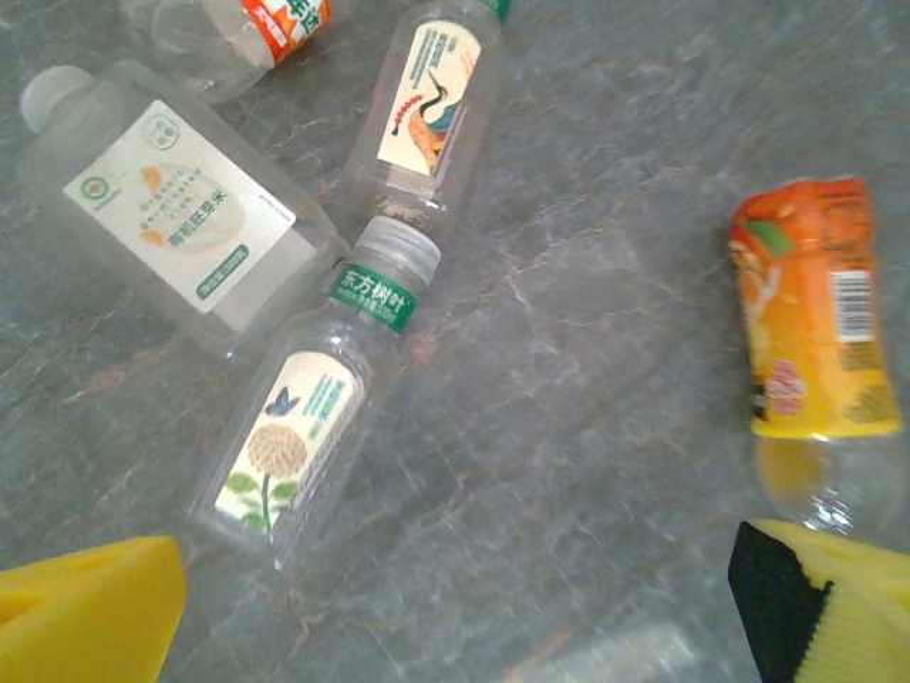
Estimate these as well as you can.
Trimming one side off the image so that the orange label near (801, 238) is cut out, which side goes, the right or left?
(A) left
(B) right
B
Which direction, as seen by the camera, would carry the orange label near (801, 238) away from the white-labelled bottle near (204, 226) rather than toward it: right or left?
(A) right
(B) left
A
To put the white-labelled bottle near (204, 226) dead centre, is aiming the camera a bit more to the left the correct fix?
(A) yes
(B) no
A
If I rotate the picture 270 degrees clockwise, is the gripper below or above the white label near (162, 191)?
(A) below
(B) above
B
